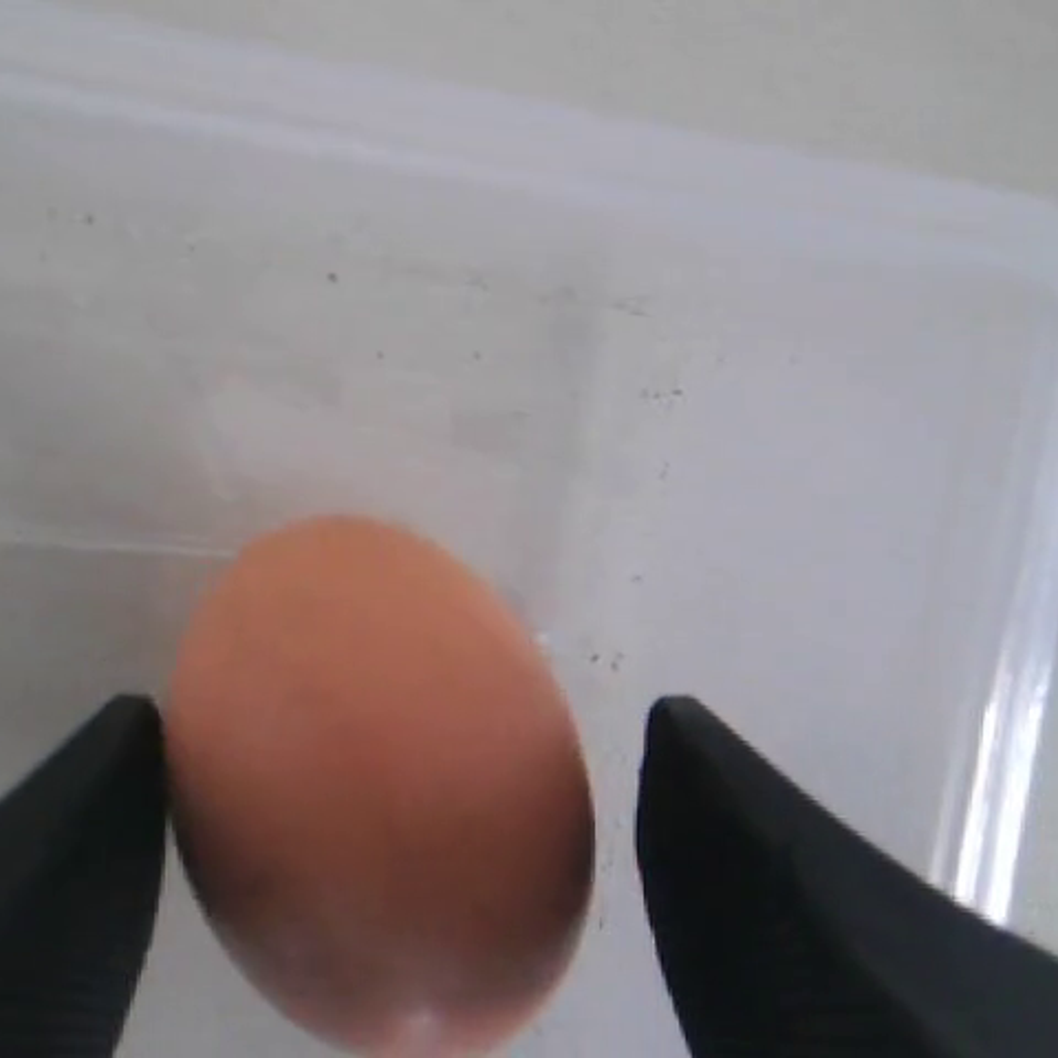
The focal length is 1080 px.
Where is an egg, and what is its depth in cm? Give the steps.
Position in the image: (382, 785)
Edges: (173, 811), (584, 766)
Size in pixels = sqrt((584 - 173)^2 + (811 - 766)^2) = 413 px
Physical size ≈ 4.0 cm
Distance from the camera = focal length * physical size / size in pixels = 1080 * 4.0 / 413 = 10.5 cm
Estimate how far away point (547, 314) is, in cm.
14.3
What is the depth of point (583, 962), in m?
0.153
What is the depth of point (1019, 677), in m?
0.168
